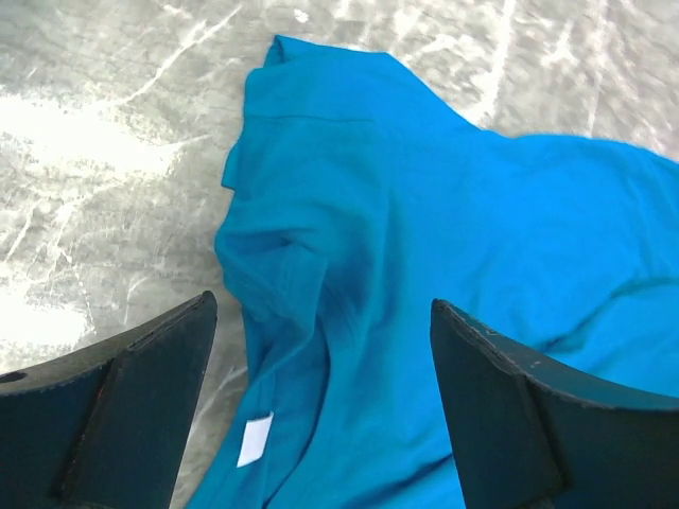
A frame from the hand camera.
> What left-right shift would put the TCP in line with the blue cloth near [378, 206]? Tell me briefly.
Roughly 2.7 centimeters right for the blue cloth near [378, 206].
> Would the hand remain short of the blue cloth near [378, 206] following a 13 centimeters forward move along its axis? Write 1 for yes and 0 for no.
0
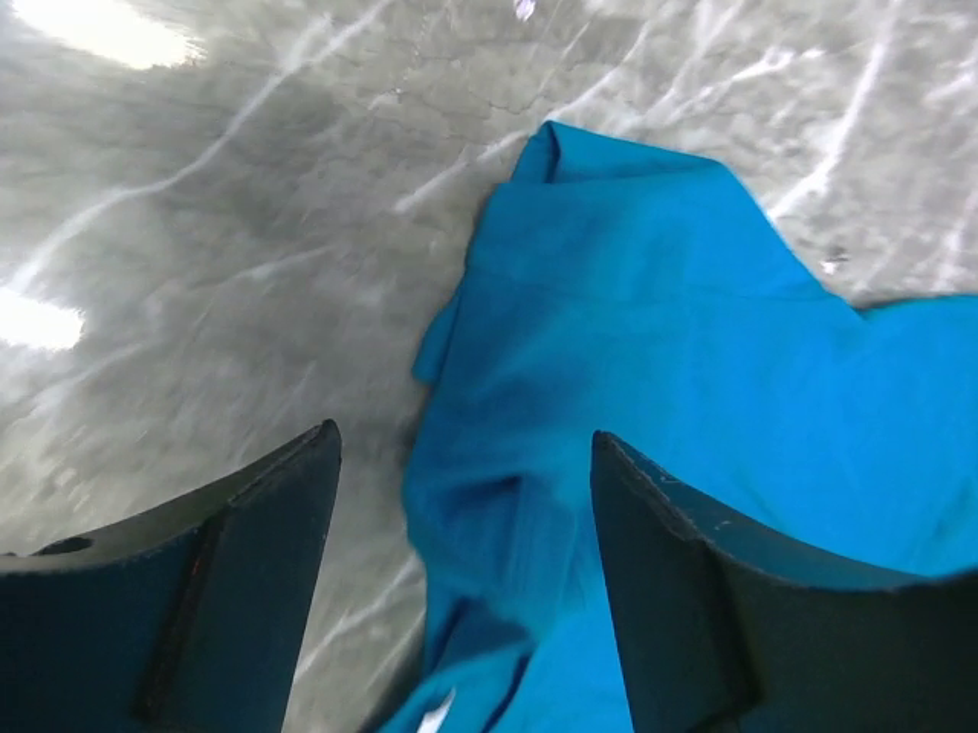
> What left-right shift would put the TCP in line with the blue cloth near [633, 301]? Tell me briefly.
Roughly 5.3 centimeters right for the blue cloth near [633, 301].
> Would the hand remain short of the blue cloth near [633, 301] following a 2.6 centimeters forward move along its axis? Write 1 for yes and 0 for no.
1
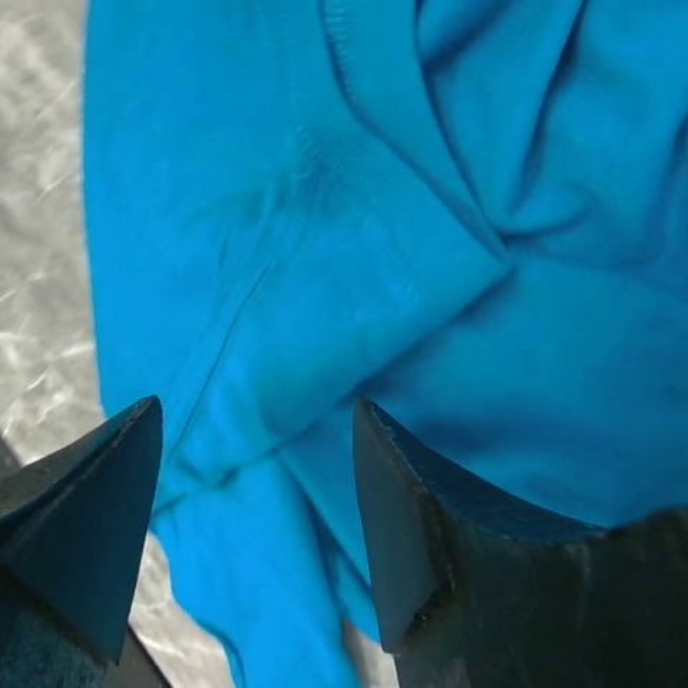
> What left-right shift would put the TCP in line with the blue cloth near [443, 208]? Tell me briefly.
Roughly 4.7 centimeters right for the blue cloth near [443, 208].
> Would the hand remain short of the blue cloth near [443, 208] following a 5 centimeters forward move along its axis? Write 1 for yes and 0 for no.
0
